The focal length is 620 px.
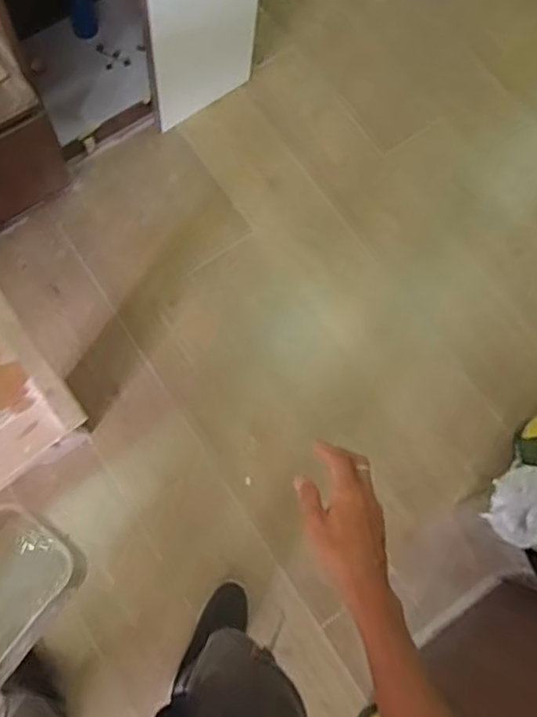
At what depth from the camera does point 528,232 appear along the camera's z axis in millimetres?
1646

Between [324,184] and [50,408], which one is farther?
[324,184]

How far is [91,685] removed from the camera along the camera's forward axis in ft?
4.37

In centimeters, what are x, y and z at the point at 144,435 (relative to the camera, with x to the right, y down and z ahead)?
(-28.4, 17.4, 141.4)

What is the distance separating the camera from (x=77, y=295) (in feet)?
4.76

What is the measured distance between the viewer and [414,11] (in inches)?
71.35

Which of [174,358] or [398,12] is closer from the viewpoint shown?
[174,358]

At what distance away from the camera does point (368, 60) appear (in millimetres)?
1720

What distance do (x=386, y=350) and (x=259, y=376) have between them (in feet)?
1.02

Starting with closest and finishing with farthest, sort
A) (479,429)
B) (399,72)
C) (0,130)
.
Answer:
(0,130), (479,429), (399,72)

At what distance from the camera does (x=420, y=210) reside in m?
1.64

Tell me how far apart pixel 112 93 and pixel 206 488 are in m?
1.02

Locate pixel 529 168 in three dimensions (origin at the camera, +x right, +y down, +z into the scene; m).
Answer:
(0.695, -0.513, 1.688)

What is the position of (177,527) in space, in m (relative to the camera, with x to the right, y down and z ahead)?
(-0.205, 0.367, 1.398)

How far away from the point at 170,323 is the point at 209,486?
1.248 feet

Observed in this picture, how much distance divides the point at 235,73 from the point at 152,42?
321mm

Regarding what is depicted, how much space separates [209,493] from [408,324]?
0.62m

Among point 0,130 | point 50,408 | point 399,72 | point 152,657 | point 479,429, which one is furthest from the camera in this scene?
point 399,72

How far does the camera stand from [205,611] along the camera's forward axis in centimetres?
133.0

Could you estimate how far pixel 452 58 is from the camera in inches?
69.77

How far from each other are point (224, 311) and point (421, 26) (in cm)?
108.5

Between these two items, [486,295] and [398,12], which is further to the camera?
[398,12]

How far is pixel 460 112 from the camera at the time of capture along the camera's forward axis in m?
1.72
